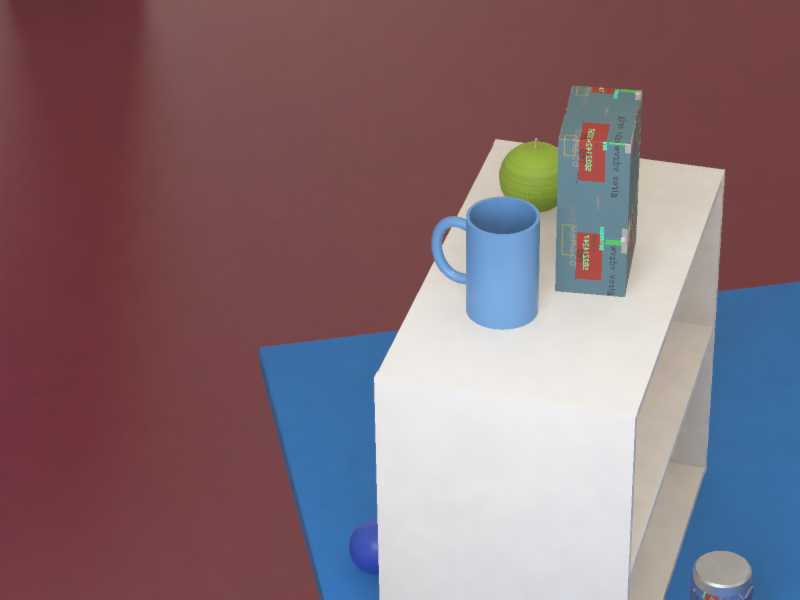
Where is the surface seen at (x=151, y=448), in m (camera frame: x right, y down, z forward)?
(-0.404, 0.242, 4.296)

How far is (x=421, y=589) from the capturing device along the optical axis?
2442mm

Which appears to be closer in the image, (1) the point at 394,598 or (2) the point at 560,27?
(1) the point at 394,598

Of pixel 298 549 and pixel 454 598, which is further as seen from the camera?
pixel 298 549

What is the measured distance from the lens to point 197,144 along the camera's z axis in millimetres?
5102

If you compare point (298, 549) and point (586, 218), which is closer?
point (586, 218)

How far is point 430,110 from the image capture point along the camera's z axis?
5.20 meters

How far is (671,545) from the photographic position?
8.840 ft

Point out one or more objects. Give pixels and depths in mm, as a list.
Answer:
- jar [721, 577]: 2518 mm

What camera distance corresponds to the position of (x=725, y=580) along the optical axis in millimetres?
2514

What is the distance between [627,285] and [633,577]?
14.33 inches

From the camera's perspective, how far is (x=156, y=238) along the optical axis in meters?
4.82

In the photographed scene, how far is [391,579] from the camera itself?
8.024 feet

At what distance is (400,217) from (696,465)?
83.40 inches

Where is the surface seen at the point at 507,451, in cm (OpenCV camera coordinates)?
(9.5, 13.3, 232.5)

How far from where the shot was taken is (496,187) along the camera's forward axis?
2585 mm

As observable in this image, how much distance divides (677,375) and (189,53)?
2.92 meters

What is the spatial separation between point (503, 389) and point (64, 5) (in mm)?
3455
